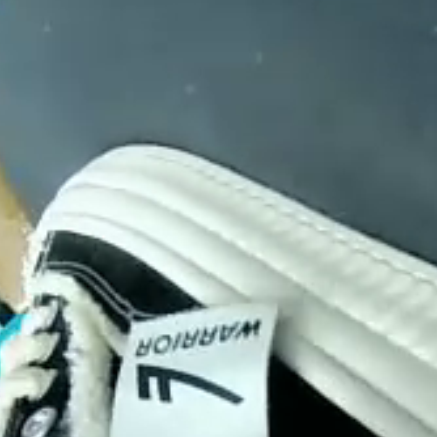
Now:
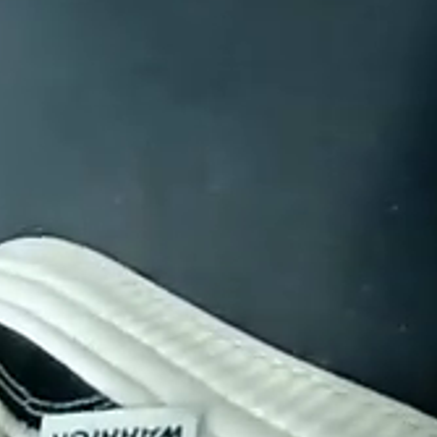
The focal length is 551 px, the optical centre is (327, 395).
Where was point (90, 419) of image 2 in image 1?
[174, 322]
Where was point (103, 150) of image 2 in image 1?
[151, 51]
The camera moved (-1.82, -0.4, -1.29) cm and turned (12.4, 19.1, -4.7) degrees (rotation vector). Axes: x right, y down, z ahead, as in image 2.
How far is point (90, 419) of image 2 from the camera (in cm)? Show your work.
Match in image 1: (174, 322)
Lens distortion: too large to triangulate
Depth by eye ≈ 11.0 cm
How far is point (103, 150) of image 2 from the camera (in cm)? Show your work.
Match in image 1: (151, 51)
Lens distortion: too large to triangulate
Depth by eye ≈ 12.4 cm
